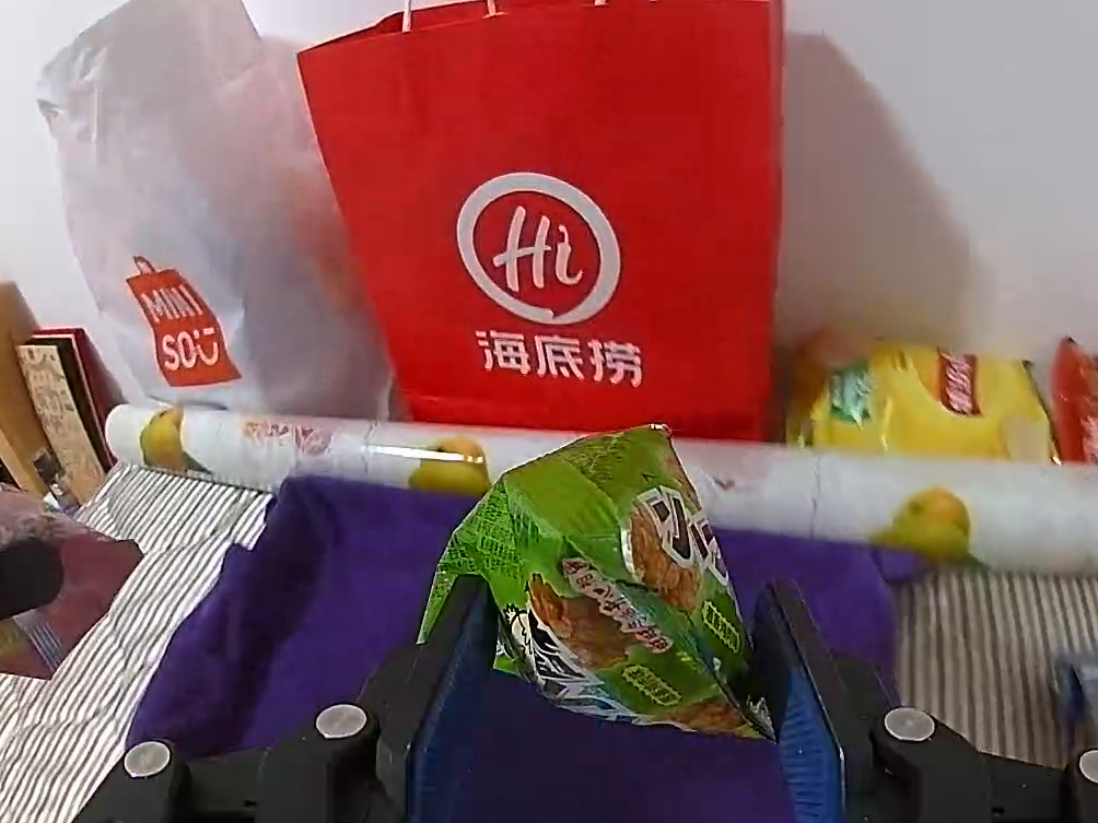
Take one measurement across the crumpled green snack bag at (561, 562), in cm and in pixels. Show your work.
Actual span ≈ 4.7 cm
Edge pixels: (529, 460), (612, 721)
Span in pixels = √((612 − 529)² + (721 − 460)²) = 274 px
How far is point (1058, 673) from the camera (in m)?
0.27
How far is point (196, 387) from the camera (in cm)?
39.8
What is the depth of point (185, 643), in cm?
28.4
